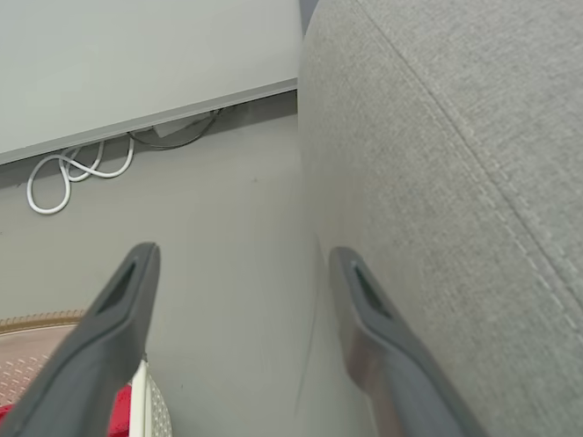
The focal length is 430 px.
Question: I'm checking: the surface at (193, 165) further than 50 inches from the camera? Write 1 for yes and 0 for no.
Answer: 0

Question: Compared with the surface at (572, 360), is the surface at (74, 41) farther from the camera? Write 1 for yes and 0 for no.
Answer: 1

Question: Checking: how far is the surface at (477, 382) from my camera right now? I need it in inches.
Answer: 5.9

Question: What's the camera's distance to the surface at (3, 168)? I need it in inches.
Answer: 30.7

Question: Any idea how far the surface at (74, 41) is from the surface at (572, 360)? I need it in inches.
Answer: 26.3

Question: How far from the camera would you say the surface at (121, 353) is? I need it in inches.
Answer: 3.1

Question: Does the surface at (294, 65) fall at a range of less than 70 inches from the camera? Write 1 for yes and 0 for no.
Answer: 1

